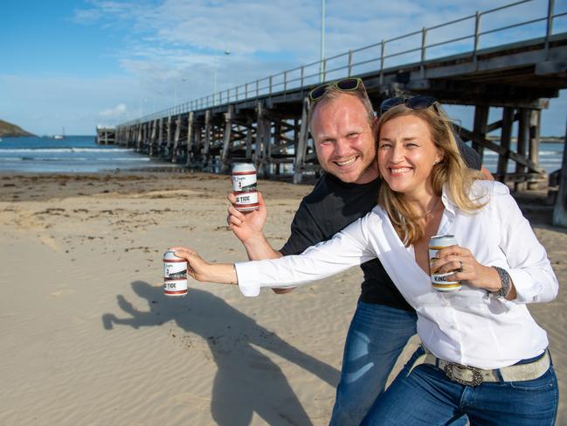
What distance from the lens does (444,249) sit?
5.96ft

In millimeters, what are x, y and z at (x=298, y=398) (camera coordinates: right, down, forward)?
(119, 1487, 3902)

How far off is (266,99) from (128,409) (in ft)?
63.3

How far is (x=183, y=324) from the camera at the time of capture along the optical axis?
5.33 m

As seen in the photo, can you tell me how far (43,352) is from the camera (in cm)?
459

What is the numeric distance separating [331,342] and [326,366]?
20.0 inches

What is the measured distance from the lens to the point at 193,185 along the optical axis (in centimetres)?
1938

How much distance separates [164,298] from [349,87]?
4.21 m

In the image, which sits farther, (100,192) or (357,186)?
(100,192)

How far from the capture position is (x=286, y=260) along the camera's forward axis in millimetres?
2436

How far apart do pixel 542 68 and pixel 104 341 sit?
358 inches

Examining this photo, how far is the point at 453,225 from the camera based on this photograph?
6.64ft

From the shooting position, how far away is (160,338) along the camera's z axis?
16.3 ft

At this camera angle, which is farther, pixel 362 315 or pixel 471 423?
pixel 362 315

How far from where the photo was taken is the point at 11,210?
11912 millimetres

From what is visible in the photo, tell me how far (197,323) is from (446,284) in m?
3.99

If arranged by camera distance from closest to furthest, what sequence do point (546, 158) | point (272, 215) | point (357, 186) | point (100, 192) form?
1. point (357, 186)
2. point (272, 215)
3. point (100, 192)
4. point (546, 158)

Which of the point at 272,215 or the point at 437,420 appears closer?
the point at 437,420

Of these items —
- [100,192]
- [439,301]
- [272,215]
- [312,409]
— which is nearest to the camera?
[439,301]

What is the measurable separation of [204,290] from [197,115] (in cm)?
3060

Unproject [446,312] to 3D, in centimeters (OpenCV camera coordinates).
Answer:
(68, 41, 202)

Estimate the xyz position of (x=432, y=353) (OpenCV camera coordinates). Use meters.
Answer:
(0.66, 0.62, 2.15)

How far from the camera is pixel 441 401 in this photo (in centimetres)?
206
